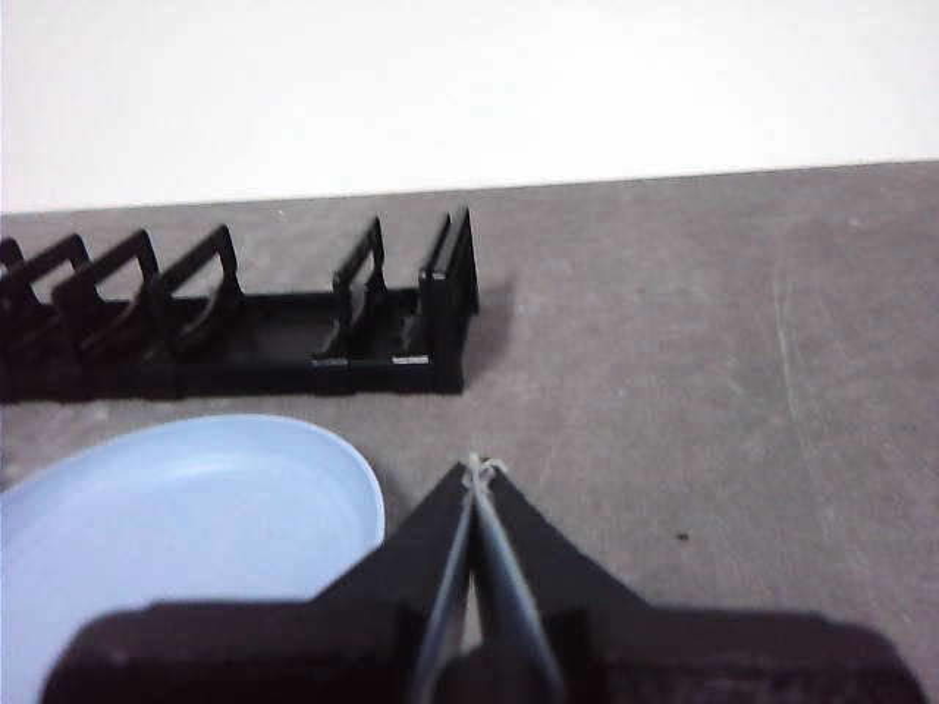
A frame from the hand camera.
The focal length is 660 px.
For the jaws to reach the plate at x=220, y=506, they need to travel 13.1 cm to the left, 12.3 cm down and 16.8 cm forward.
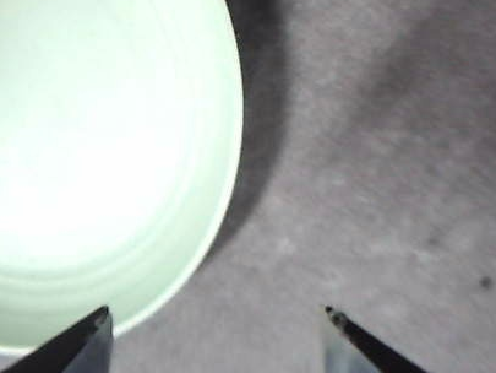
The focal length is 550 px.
For the jaws to reach the green plate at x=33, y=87, they need to travel 7.8 cm to the left, 3.8 cm up and 11.6 cm forward.
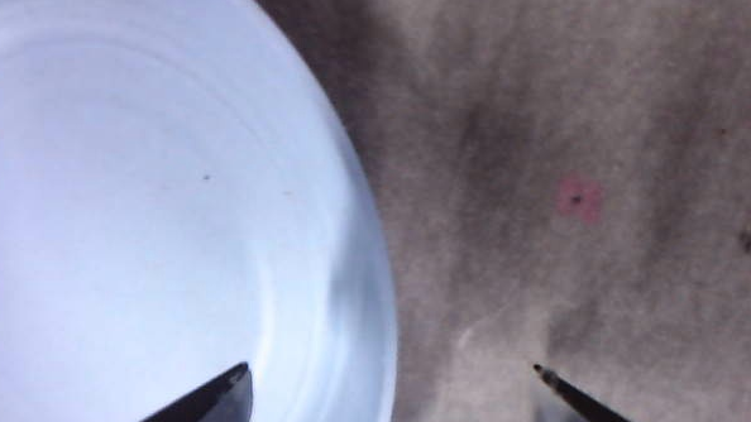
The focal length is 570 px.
For the jaws to reach the plate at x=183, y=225, they need to travel 6.4 cm to the left, 2.2 cm up and 5.0 cm forward.
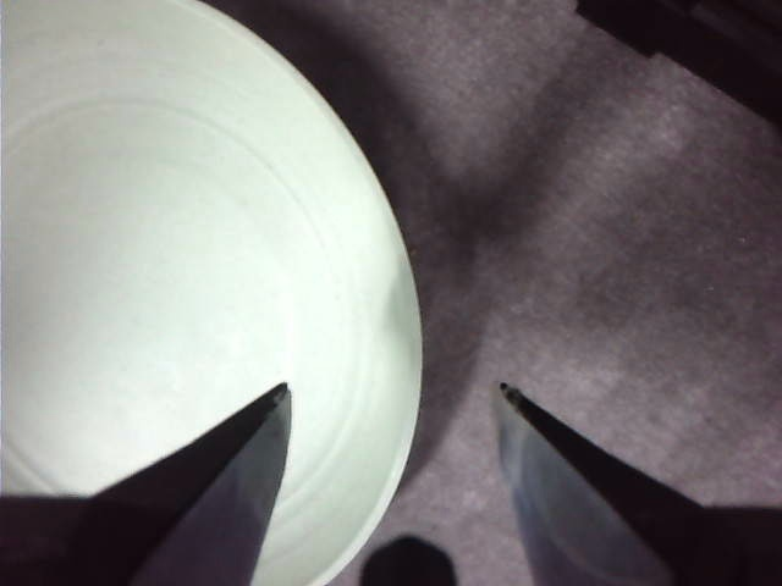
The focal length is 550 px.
For the jaws to reach the plate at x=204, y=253, they need to travel 6.4 cm to the left, 1.9 cm up and 5.7 cm forward.
